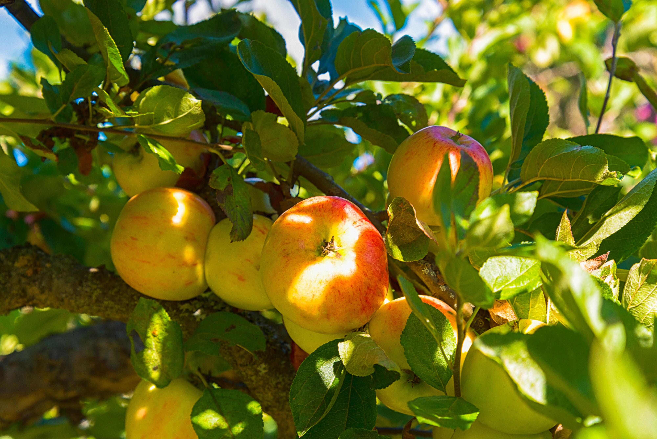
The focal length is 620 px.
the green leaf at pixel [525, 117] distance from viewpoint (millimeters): 381
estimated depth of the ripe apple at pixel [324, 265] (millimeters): 308
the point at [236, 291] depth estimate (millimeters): 370
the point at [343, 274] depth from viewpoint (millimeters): 307
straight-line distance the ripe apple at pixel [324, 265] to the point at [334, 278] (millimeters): 8
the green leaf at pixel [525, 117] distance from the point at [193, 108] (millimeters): 200
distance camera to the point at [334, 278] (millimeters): 306
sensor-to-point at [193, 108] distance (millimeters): 342
